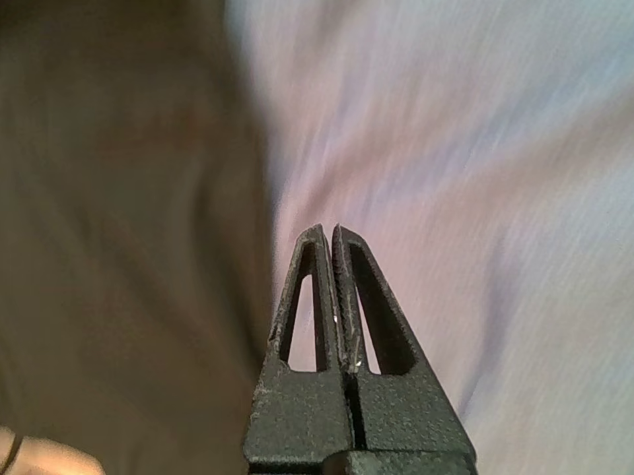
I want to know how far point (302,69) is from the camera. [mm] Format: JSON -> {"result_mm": 165}
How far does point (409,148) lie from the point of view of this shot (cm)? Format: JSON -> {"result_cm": 16.3}
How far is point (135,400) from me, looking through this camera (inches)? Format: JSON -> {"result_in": 8.6}
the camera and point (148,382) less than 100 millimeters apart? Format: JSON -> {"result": false}
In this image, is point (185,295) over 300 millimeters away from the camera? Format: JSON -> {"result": false}
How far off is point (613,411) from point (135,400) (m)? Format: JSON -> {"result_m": 0.215}
